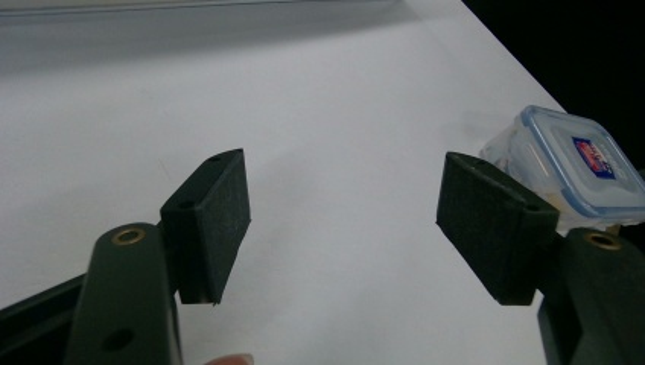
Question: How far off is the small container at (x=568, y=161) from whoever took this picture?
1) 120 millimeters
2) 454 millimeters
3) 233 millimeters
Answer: 3

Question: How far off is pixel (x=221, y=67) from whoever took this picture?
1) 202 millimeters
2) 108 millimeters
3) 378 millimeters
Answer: 1

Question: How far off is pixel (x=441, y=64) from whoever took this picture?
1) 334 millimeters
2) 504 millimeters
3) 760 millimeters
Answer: 1

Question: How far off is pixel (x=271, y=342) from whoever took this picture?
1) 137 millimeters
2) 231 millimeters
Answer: 1

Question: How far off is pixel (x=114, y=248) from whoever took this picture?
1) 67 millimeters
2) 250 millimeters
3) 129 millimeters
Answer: 1

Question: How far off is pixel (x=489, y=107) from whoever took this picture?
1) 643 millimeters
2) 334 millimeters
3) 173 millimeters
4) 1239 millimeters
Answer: 2

